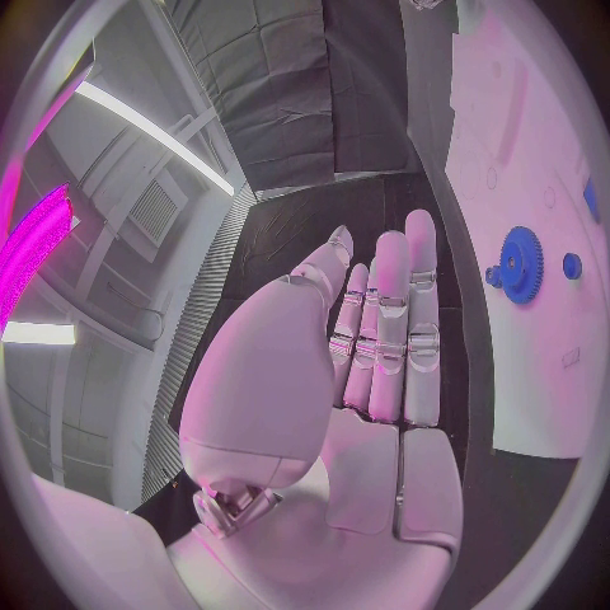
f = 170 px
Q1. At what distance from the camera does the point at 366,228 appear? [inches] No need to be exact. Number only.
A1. 34

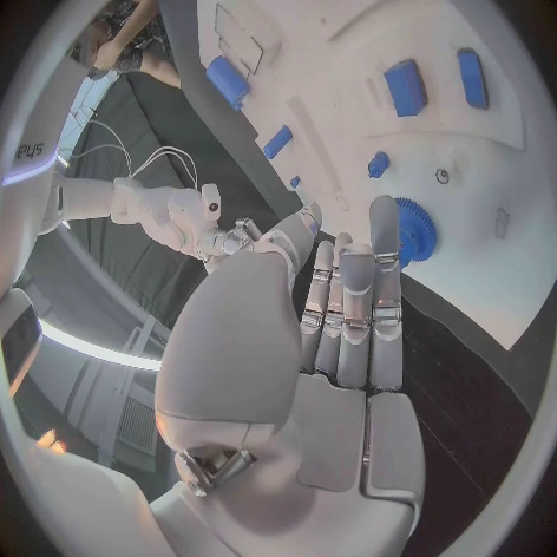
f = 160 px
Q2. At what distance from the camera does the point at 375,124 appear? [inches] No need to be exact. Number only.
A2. 3

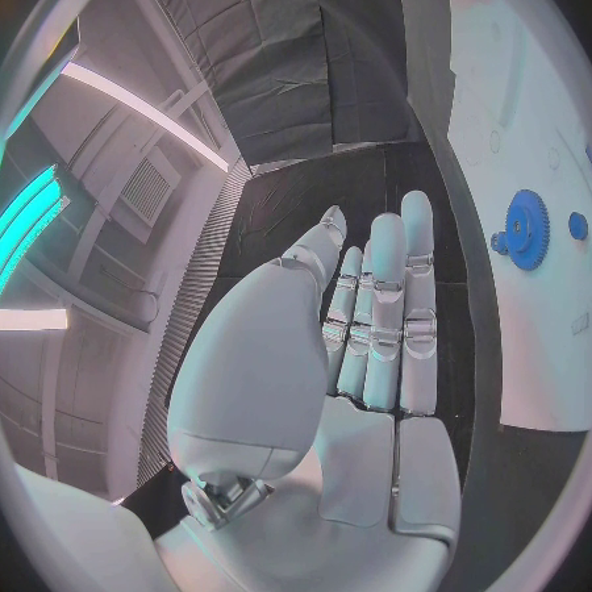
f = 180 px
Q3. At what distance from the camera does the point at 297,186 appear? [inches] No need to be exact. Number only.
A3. 43

